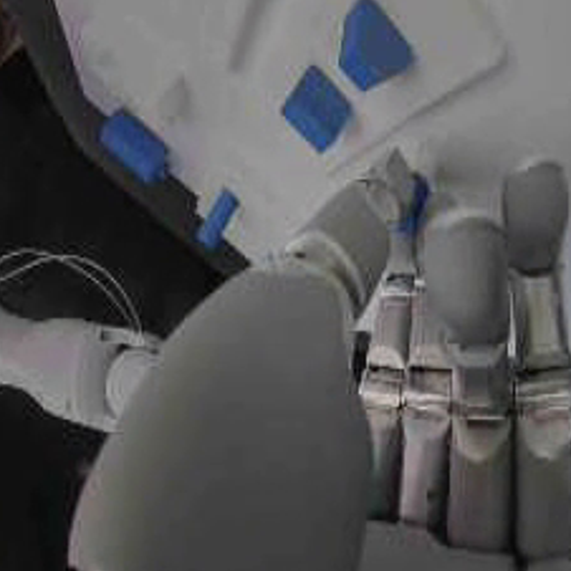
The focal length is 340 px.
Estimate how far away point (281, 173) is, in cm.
20.0
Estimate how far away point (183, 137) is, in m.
0.24
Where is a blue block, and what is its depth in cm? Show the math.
Location: (375, 51)
Opposite edges: (346, 18), (393, 78)
Size in the image = sqrt((393 - 346)**2 + (78 - 18)**2) = 76 px
Real size ~ 1.9 cm
Distance = focal length * real size / size in the image = 340 * 1.9 / 76 = 8.5 cm
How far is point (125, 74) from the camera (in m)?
0.18
